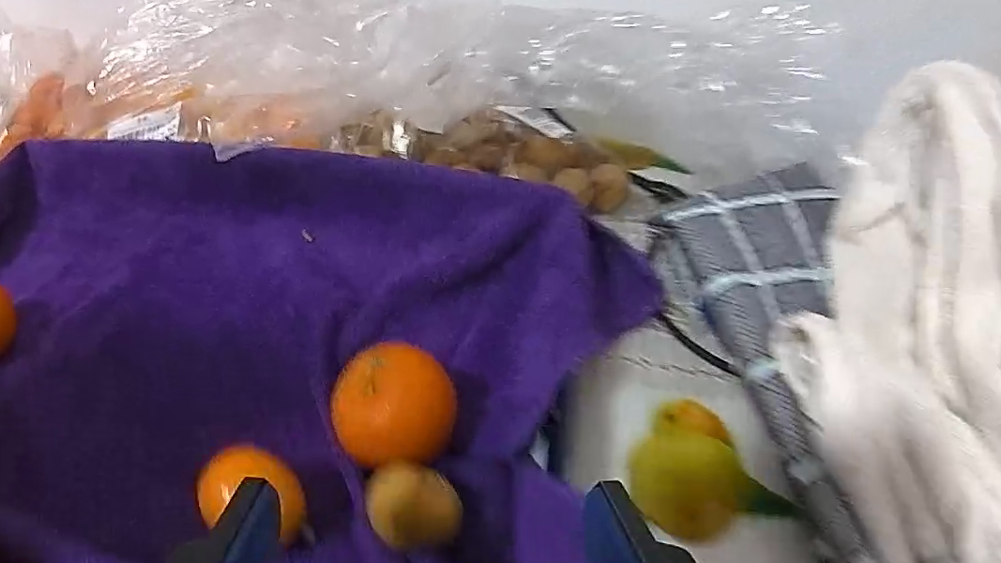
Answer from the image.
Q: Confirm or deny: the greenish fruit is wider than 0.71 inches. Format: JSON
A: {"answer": true}
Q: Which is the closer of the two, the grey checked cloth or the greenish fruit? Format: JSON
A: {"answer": "greenish fruit"}
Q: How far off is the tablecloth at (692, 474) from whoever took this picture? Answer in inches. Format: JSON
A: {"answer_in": 7.9}
